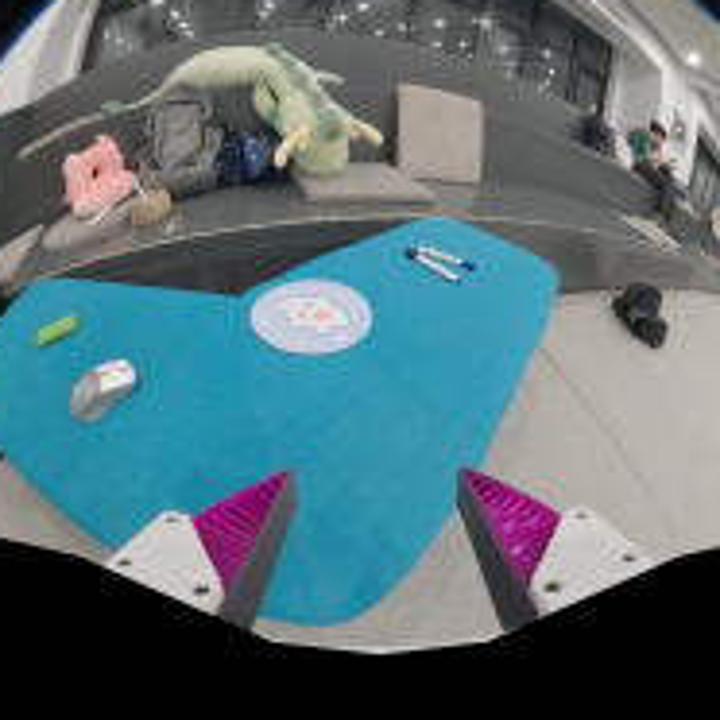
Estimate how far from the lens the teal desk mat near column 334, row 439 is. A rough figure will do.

39 centimeters

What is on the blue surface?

Computer mouse, small green object, round mat, two markers

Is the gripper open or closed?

The gripper is open.

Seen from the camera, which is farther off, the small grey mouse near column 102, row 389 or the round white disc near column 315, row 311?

the round white disc

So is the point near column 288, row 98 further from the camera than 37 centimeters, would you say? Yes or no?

yes

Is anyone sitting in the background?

Yes, someone is sitting on the right in the background.

